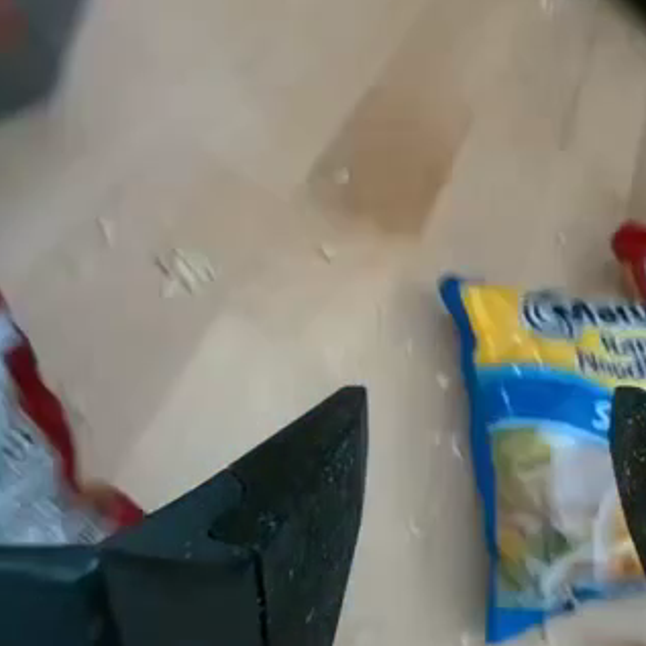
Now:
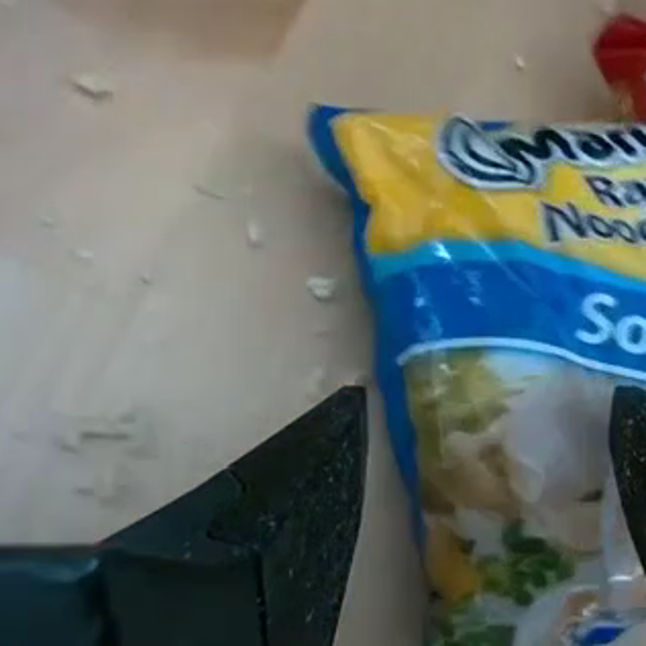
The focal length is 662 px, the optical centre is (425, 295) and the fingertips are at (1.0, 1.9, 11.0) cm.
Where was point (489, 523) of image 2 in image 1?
[534, 520]
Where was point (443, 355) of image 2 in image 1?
[514, 427]
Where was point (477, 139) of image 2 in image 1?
[541, 306]
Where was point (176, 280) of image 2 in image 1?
[368, 370]
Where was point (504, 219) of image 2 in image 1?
[553, 355]
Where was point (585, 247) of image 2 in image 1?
[597, 377]
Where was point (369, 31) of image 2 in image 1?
[474, 218]
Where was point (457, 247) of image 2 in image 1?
[525, 369]
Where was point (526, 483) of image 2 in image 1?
[555, 500]
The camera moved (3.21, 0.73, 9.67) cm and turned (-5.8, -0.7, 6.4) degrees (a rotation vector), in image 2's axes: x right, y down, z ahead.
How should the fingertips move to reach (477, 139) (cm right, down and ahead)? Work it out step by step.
In image 1: (541, 306)
Lens distortion: small
With the camera's turn undone = (541, 306) rotated by (5.8, 0.7, -6.4) degrees = (547, 225)
Parallax in y = 225 - 139 = 86 px
Pixels from centre = 225 - 295 = -70 px
Depth = (focal length * move down - pixels from centre * move ahead) / parallax = (662 * 0.73 - (-70) * 9.67) / 86 = (483.26 - (-676.9)) / 86 = 1160.16 / 86 = 13.5 cm
Right of the camera = (x - centre x) * depth / focal length = (477 - 425) * 13.5 / 662 = 1.1 cm
Down from the camera = (y - centre y) * depth / focal length = (139 - 295) * 13.5 / 662 = -3.2 cm
From the fingertips = (right, down, depth) - fingertips = (1.1, -3.2, 13.5) - (1.0, 1.9, 11.0) = (0.1, -5.1, 2.5) cm
Between the fingers? no
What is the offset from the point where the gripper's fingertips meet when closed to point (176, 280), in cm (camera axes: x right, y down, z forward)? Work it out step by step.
In image 1: (368, 370)
Lens distortion: small
With the camera's turn undone = (368, 370) rotated by (5.8, 0.7, -6.4) degrees = (381, 308)
Parallax in x = 381 - 176 = 205 px
Pixels from centre = 381 - 425 = -44 px
Depth = (focal length * move right - pixels from centre * move ahead) / parallax = (662 * 3.21 - (-44) * 9.67) / 205 = (2125.02 - (-425.48)) / 205 = 2550.5 / 205 = 12.4 cm
Right of the camera = (x - centre x) * depth / focal length = (176 - 425) * 12.4 / 662 = -4.7 cm
Down from the camera = (y - centre y) * depth / focal length = (280 - 295) * 12.4 / 662 = -0.3 cm
From the fingertips = (right, down, depth) - fingertips = (-4.7, -0.3, 12.4) - (1.0, 1.9, 11.0) = (-5.7, -2.2, 1.4) cm
Between the fingers? no
